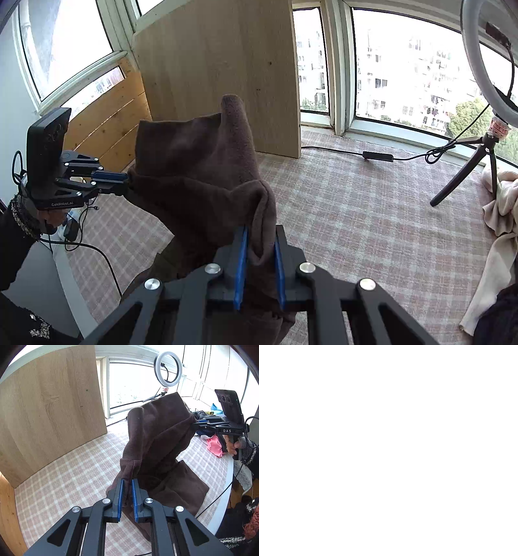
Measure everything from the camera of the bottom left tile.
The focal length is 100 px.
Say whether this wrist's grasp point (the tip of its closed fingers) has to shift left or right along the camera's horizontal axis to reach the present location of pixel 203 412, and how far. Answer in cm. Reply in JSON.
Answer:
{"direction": "right", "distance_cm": 54.8}

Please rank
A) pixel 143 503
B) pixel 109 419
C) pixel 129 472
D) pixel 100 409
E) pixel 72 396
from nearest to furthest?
pixel 143 503 < pixel 129 472 < pixel 72 396 < pixel 100 409 < pixel 109 419

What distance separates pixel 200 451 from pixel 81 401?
57.0 cm

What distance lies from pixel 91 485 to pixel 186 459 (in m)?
0.387

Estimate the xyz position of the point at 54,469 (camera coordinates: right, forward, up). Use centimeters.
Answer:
(-29.3, 31.1, -6.1)

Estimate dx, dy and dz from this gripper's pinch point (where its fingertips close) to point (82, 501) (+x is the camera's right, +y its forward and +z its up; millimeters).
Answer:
(-134, 121, -108)

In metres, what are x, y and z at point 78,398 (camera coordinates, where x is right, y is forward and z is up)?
(-0.165, 0.267, 0.182)

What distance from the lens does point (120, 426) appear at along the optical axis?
48.2cm

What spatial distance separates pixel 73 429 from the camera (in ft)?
1.101

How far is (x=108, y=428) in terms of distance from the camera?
1.528ft

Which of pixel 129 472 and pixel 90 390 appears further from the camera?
pixel 90 390

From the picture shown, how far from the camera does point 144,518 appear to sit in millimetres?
60

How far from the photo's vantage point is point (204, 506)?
0.237m

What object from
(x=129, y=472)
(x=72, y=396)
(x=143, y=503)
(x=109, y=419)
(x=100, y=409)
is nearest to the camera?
(x=143, y=503)

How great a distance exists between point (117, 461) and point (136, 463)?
0.791ft

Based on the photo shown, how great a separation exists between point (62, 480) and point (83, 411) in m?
0.254

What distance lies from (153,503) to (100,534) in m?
0.046

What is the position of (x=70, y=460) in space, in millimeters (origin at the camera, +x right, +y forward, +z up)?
(-223, 342, -27)

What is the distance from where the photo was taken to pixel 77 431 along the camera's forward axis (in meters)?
0.352

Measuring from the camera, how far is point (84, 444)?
39.4 centimetres

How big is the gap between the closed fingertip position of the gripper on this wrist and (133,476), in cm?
1.8

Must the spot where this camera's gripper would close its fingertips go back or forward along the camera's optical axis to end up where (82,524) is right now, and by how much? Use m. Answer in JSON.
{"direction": "back", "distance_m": 0.078}

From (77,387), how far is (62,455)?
0.280 meters

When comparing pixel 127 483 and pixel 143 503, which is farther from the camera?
pixel 127 483

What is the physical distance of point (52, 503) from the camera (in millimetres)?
228

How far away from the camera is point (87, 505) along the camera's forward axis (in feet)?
0.803

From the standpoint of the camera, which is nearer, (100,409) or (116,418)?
(100,409)
